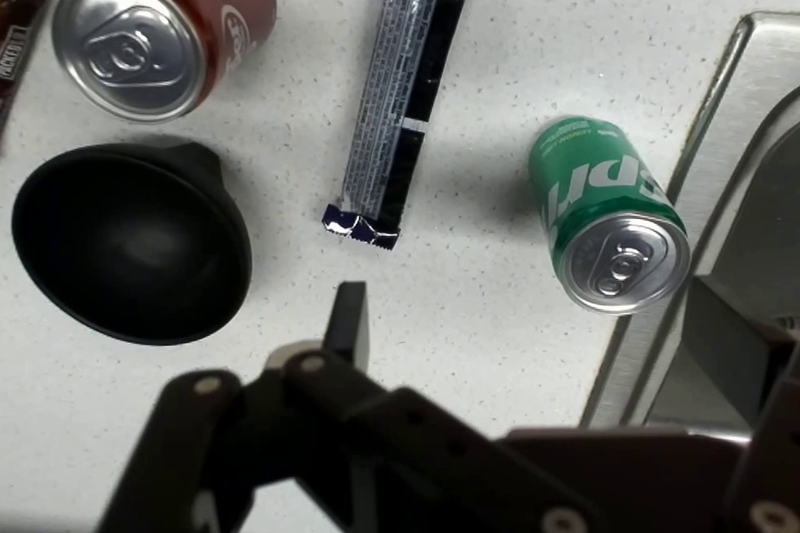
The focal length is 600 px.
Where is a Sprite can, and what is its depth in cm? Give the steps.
Position in the image: (598, 193)
Endpoints: (544, 230), (666, 197)
Size in pixels = √((666 − 544)² + (230 − 197)²) = 126 px
Physical size ≈ 5.1 cm
Depth = focal length × physical size ÷ size in pixels = 600 × 5.1 ÷ 126 = 24.3 cm
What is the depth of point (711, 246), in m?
0.353
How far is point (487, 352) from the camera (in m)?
0.409
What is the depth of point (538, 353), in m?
0.406
